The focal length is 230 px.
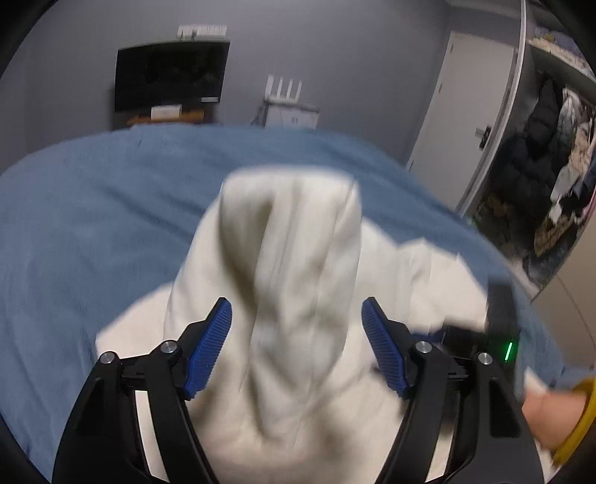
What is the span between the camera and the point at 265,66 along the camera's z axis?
1.134 m

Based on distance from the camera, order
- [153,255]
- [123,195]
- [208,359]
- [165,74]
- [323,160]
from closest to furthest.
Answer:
1. [208,359]
2. [153,255]
3. [123,195]
4. [323,160]
5. [165,74]

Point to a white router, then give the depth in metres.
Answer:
(285, 97), 1.329 metres

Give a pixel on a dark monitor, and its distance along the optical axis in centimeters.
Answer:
[170,75], 87.2 centimeters

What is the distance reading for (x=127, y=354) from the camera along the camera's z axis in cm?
14.4

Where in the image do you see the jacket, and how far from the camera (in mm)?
(291, 261), 124 mm

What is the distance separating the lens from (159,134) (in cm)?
52.2

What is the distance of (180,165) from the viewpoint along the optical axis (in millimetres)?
414

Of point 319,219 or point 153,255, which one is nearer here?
point 319,219

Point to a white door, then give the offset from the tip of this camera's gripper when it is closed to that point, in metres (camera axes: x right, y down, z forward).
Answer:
(466,112), offset (1.575, -1.257, 1.304)

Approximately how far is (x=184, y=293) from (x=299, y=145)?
58.6 centimetres

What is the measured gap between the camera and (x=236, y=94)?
118.7 centimetres

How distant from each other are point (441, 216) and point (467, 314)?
280 mm

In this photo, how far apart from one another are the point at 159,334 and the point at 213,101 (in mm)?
1378

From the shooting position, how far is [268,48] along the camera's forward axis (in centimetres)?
105.0

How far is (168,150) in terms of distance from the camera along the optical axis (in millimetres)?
455

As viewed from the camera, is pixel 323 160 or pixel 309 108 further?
pixel 309 108

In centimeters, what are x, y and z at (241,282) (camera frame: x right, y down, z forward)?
(-4.3, 3.0, 16.8)

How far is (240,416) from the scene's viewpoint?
133 mm

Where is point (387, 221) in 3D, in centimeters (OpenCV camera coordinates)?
(17.9, -4.2, 43.1)

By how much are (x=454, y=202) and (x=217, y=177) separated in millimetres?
2107

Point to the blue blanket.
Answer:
(93, 223)
